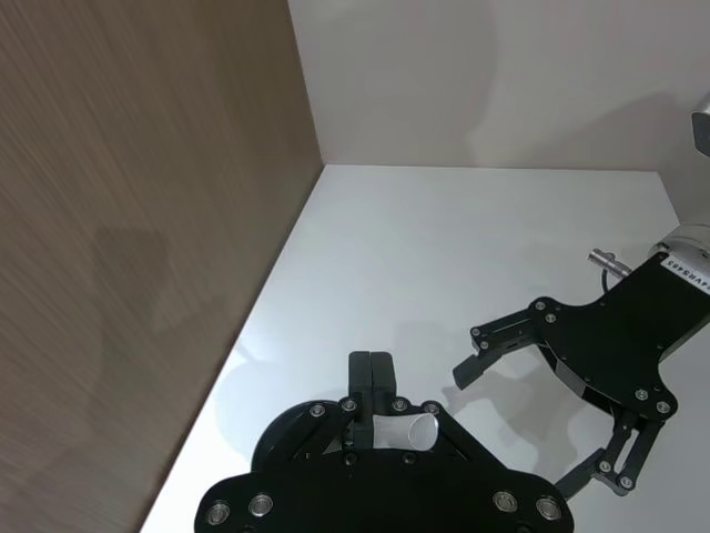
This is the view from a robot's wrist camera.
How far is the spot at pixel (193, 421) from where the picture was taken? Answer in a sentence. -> Seen from the camera, the spot at pixel (193, 421) lies at a depth of 44.3 cm.
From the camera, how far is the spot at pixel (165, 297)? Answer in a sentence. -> The depth of the spot at pixel (165, 297) is 38.7 cm.
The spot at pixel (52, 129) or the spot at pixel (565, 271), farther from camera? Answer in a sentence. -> Of the spot at pixel (52, 129) and the spot at pixel (565, 271), the one sitting further away is the spot at pixel (565, 271).
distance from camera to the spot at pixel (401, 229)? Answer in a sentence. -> From the lens, the spot at pixel (401, 229) is about 61.1 cm away.
